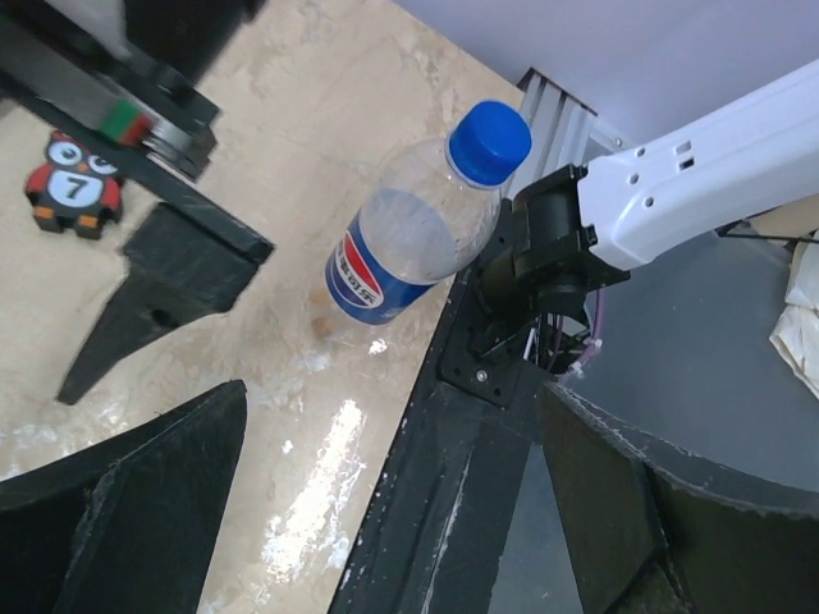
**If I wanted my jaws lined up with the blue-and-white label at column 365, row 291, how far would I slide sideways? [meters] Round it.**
Approximately 0.02 meters left.

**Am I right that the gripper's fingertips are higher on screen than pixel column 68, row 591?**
Yes.

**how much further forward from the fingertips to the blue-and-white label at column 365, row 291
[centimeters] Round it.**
Around 13 centimeters to go.

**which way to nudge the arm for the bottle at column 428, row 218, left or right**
Should be right.

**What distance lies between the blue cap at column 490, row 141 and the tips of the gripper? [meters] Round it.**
It's 0.11 meters.

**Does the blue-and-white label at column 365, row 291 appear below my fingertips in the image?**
No.

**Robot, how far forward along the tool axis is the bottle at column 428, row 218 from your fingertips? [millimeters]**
Around 108 millimeters to go.

